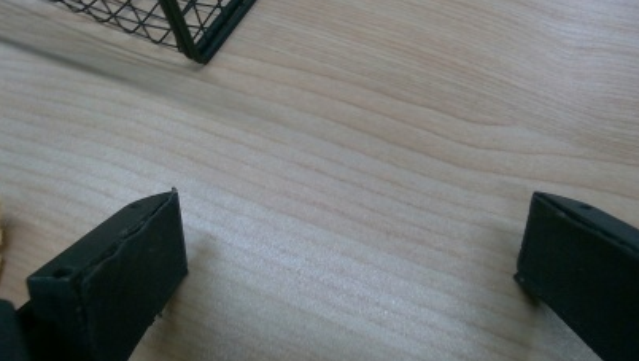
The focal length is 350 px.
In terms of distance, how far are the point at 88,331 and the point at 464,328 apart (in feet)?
0.272

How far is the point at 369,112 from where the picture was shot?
120 millimetres

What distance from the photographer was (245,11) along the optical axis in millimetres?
143

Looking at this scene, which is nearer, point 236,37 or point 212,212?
point 212,212

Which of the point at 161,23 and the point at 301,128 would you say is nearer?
the point at 301,128

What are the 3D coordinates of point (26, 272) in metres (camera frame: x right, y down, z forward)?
(-0.082, 0.026, 0.097)

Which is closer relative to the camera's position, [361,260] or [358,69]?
[361,260]

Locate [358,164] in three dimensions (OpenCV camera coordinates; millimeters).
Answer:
(12, -5, 111)

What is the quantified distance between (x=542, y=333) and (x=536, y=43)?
10.7 centimetres

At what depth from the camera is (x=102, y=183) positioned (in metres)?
0.109

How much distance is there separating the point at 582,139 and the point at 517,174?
28 mm

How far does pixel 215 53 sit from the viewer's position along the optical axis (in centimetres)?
13.3

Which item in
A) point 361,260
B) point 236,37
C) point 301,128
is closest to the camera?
point 361,260

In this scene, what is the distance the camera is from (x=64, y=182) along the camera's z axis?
109mm

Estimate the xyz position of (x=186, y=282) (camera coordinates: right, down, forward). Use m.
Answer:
(-0.036, 0.028, 0.095)

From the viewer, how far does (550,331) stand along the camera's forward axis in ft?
0.289

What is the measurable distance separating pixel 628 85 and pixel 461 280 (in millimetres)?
100

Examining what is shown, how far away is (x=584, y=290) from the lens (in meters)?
0.066

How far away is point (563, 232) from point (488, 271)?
0.029 meters

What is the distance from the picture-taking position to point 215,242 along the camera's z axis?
100mm

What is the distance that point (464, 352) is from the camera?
0.086 meters

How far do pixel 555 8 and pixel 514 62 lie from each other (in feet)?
0.129

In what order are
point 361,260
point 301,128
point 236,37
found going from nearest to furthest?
point 361,260 → point 301,128 → point 236,37
